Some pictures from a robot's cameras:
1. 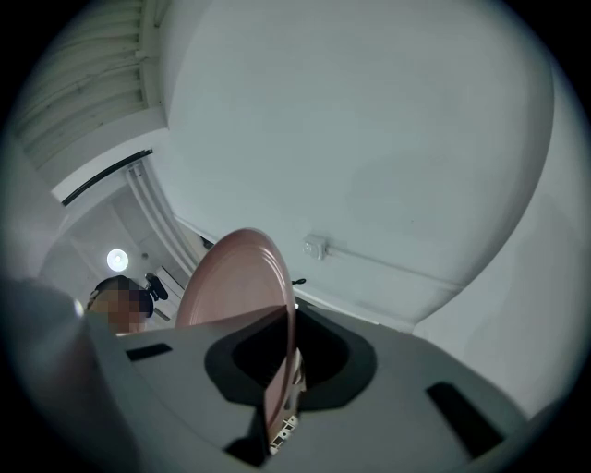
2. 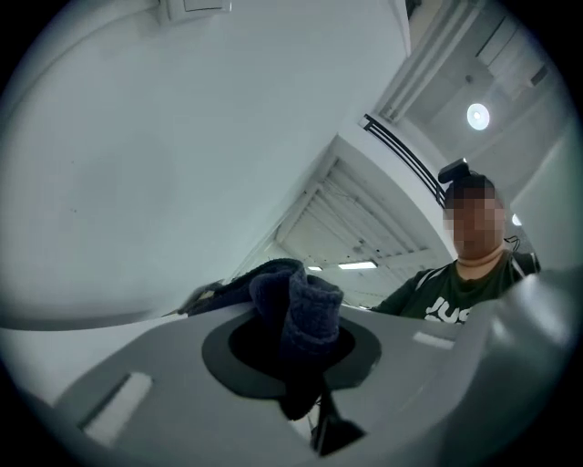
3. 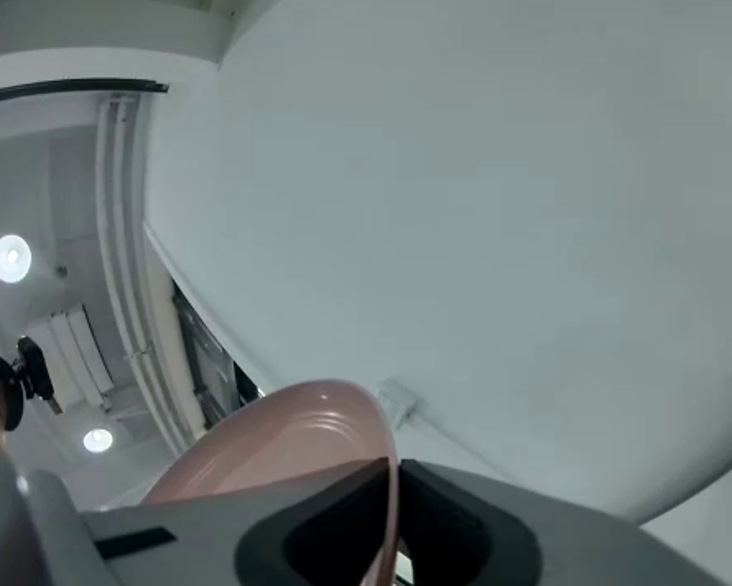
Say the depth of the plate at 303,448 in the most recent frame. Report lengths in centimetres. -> 15.6 centimeters
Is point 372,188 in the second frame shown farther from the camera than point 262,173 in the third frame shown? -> yes
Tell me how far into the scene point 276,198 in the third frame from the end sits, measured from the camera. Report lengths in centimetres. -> 53.6 centimeters
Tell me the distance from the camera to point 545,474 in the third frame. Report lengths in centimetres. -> 30.1 centimeters
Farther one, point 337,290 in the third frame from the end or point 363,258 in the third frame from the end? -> point 337,290 in the third frame from the end
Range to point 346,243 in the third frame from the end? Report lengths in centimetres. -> 47.5 centimeters
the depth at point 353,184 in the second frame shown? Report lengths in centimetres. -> 170.7 centimeters
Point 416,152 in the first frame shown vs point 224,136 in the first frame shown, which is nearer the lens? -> point 416,152 in the first frame shown
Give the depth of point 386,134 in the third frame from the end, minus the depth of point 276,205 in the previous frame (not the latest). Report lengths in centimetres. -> -103.3 centimeters
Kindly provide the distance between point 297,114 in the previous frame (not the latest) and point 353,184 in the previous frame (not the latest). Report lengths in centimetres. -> 153.7 centimeters
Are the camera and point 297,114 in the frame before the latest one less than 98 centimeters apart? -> yes
